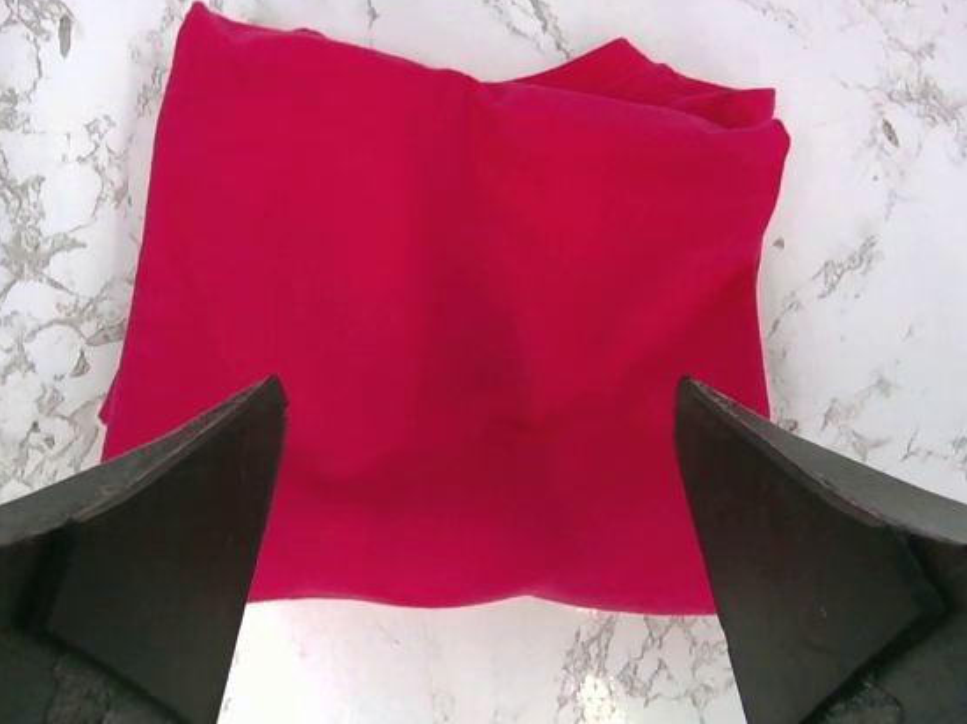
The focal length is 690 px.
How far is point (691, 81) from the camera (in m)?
0.311
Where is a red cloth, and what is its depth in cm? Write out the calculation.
Pixel: (479, 275)
Opposite edges: (134, 294), (760, 346)
Span in the image = √((760 - 134)² + (346 - 294)²) = 628 px
Real span ≈ 23.8 cm
Depth = focal length · real span / span in the image = 690 · 23.8 / 628 = 26.1 cm
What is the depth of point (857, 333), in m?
0.303
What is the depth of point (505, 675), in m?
0.269
